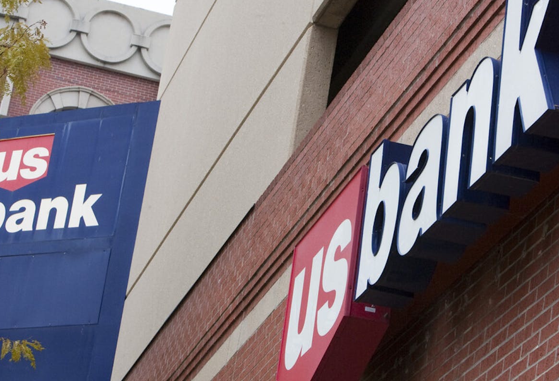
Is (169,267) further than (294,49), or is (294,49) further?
(169,267)

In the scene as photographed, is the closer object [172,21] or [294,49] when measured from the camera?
[294,49]

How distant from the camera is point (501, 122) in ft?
18.6

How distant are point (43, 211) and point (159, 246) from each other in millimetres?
3242

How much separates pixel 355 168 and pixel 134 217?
8690 mm

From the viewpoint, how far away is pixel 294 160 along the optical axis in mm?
10346

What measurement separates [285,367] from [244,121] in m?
4.95

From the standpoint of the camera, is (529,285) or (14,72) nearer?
(529,285)

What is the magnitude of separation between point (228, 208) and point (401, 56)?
4.45 m

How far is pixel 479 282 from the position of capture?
644cm

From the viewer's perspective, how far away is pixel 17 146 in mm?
18337

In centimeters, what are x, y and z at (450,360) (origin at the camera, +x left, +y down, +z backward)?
(-98, 97, -647)

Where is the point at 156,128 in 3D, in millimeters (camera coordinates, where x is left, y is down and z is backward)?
(1923, -967, -17610)

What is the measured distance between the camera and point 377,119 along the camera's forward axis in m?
8.49

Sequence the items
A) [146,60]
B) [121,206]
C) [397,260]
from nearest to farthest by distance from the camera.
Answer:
[397,260] < [121,206] < [146,60]

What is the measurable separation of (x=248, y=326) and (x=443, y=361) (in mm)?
4026

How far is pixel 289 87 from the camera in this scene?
446 inches

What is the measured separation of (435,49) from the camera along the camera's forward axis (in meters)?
7.69

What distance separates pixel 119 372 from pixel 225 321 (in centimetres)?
481

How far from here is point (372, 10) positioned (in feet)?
38.4

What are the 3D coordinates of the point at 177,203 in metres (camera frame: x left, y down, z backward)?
(1.33, 0.18, -14.68)

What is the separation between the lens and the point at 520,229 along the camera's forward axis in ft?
20.2

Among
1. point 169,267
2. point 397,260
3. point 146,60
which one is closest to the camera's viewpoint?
point 397,260
